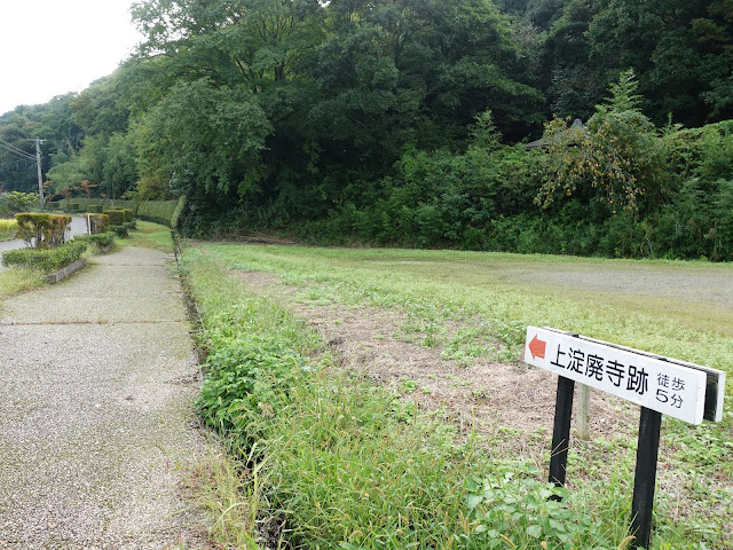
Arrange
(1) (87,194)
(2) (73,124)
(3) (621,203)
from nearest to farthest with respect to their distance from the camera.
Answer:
1. (3) (621,203)
2. (1) (87,194)
3. (2) (73,124)

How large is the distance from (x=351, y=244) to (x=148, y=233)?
1369 cm

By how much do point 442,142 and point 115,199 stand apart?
1685 inches

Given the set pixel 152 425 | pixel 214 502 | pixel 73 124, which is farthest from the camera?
pixel 73 124

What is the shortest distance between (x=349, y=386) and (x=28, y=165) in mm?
90811

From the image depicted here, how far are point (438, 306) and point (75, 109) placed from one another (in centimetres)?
7212

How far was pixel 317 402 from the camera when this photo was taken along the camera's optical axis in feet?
7.78

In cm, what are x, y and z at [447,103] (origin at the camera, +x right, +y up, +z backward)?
(321, 680, -1959)

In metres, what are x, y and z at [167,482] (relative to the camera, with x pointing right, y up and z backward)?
(-0.87, -0.91, -2.16)

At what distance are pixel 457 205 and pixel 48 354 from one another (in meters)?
13.0

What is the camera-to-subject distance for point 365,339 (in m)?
3.80

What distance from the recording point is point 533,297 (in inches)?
226

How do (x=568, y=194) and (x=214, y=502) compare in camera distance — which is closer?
(x=214, y=502)

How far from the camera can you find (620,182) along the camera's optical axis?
12.3 meters

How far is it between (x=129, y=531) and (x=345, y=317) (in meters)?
2.93

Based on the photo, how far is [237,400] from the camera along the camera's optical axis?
2611 mm

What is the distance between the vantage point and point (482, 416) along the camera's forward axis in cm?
242

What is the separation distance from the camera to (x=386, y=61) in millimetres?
16750

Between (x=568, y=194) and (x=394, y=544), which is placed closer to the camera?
(x=394, y=544)

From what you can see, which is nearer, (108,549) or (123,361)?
(108,549)

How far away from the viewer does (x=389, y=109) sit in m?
19.9

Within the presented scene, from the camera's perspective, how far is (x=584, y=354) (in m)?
1.55

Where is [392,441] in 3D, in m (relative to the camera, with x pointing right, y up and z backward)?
(0.11, -0.69, -2.05)
